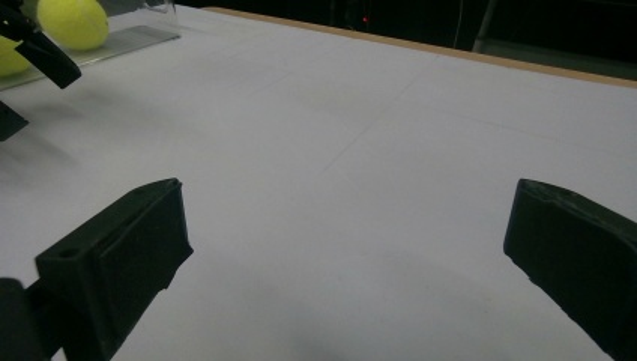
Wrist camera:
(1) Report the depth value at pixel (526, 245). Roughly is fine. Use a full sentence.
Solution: Relative to the camera, pixel (526, 245) sits at a depth of 8 centimeters.
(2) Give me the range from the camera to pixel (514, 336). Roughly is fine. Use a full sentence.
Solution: The depth of pixel (514, 336) is 14 centimeters.
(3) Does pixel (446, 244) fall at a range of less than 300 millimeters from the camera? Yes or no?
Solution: Yes.
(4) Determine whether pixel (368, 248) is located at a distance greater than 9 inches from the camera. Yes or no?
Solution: No.
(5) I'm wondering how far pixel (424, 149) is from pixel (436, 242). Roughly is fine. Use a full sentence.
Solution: A string stretched from pixel (436, 242) to pixel (424, 149) would measure 9 centimeters.
